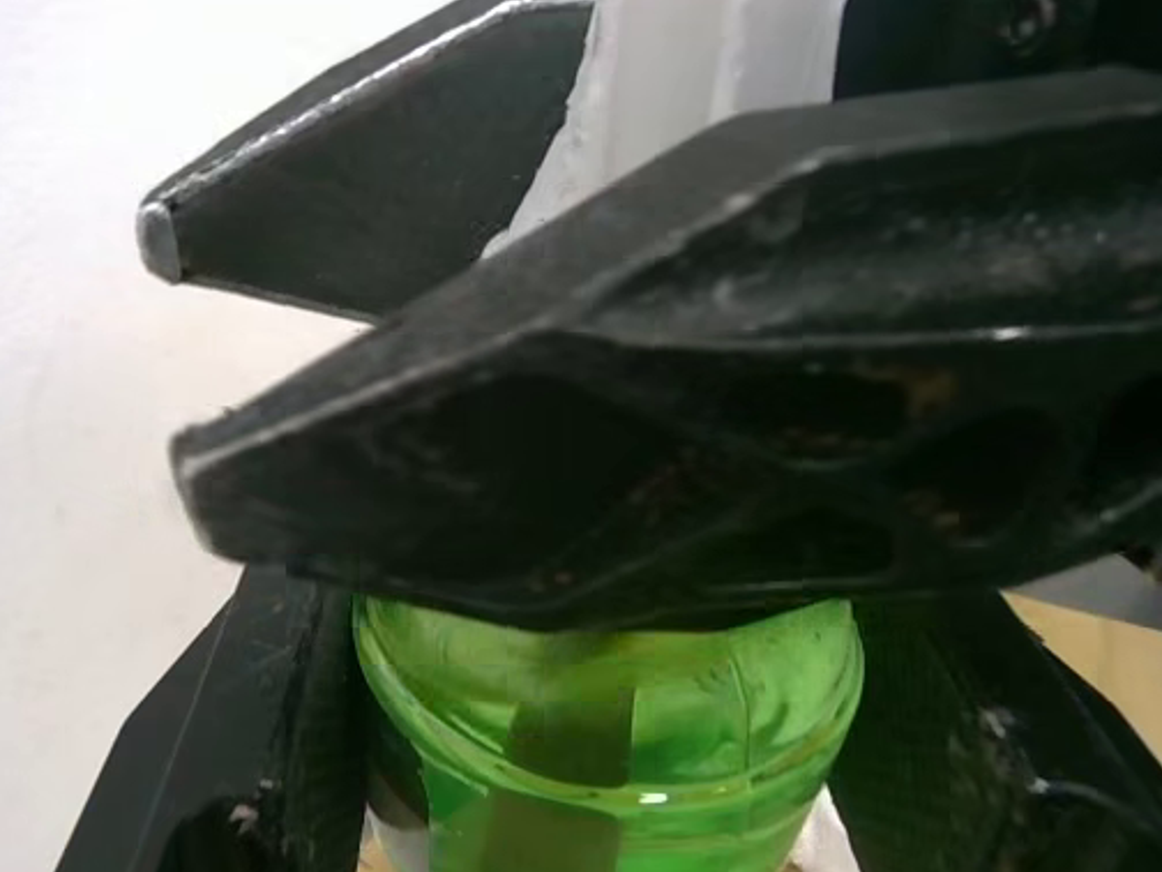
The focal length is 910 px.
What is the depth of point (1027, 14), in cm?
7.5
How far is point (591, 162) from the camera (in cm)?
6.0
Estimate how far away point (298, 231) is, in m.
0.071
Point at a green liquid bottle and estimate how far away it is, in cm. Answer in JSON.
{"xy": [602, 746], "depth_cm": 6.3}
